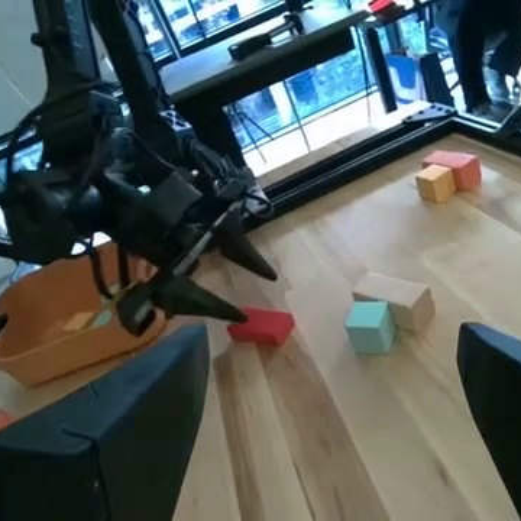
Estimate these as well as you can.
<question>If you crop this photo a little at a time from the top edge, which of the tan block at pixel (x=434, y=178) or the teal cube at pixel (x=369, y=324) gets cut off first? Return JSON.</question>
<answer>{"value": "the tan block"}</answer>
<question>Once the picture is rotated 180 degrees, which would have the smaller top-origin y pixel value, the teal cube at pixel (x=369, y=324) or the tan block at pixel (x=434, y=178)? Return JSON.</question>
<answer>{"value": "the teal cube"}</answer>
